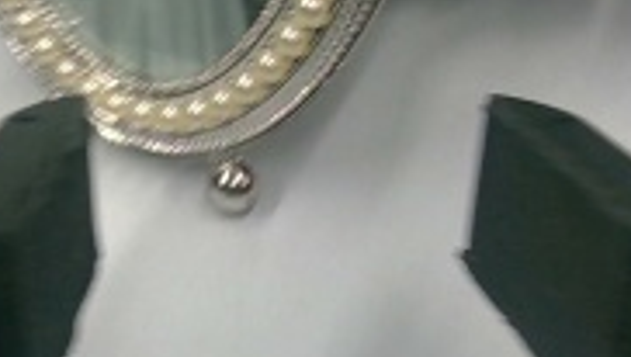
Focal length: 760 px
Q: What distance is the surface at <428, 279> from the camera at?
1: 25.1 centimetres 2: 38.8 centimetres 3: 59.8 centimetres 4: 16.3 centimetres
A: 4
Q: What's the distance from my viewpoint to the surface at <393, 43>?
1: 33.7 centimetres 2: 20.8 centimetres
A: 2
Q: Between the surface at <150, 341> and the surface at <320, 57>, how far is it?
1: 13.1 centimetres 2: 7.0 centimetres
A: 2
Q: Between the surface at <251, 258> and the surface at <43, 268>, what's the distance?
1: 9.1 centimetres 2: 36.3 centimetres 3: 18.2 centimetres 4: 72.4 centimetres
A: 1
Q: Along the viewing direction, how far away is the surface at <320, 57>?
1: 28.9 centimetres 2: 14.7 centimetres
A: 2
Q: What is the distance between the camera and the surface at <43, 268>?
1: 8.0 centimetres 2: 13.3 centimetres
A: 1
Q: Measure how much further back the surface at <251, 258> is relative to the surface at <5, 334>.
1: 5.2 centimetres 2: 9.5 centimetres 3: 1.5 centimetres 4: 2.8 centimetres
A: 2
